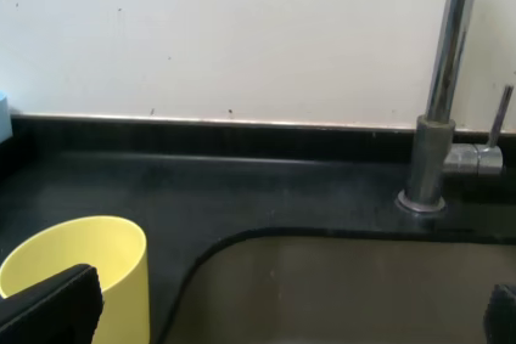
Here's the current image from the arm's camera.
Operator: If a printer prints this photo starting from its bottom edge, which of the yellow cup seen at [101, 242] or the faucet gets printed first?
Robot: The yellow cup
Operator: If this picture were rotated 90 degrees counterclockwise, which of the yellow cup or the faucet would be further left?
Robot: The faucet
Operator: Measuring each object's horizontal distance from the right edge of the image, which is farther, the faucet or the yellow cup?
Robot: The yellow cup
Operator: For the yellow cup to have a smaller x coordinate than the faucet, which way must the x-axis increase across the image: right or left?
Robot: Right
Operator: Would the yellow cup need a longer hook than the faucet to pull it in to the camera?
Robot: No
Operator: In a depth visualization where nearer surfaces are drawn brighter, which would appear darker, the faucet or the yellow cup?
Robot: The faucet
